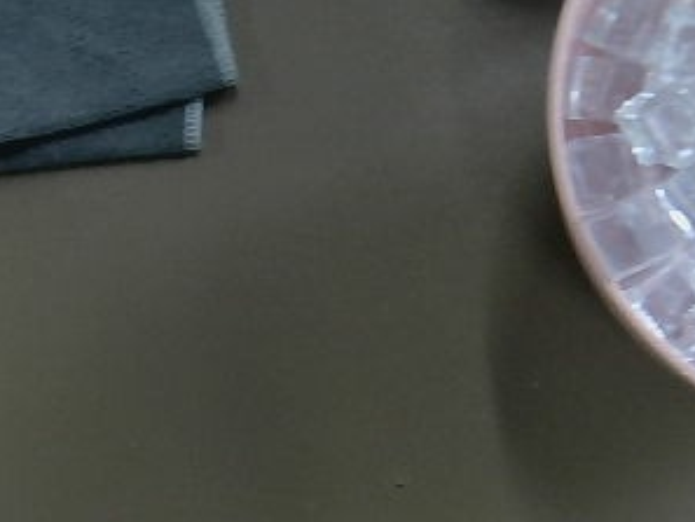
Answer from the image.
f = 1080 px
[INFO] point (534, 354) camera range: 40.6 cm
[INFO] true distance point (473, 24) to point (534, 354): 12.8 cm
[INFO] 3D dist point (398, 443) to point (50, 511): 13.5 cm
